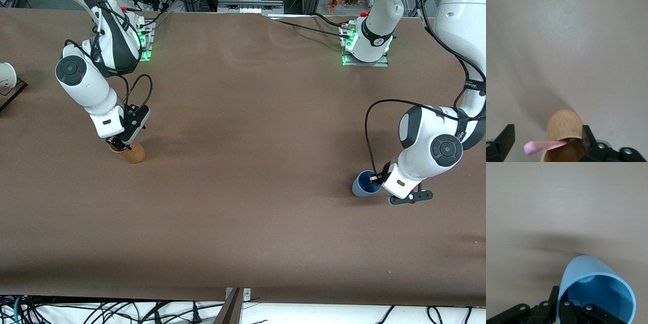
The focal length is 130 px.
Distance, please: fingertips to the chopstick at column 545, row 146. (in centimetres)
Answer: 4.7 cm
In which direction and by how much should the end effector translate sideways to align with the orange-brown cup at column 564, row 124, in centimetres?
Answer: right by 2.1 cm
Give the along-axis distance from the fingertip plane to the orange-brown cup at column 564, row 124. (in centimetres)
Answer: 4.1 cm
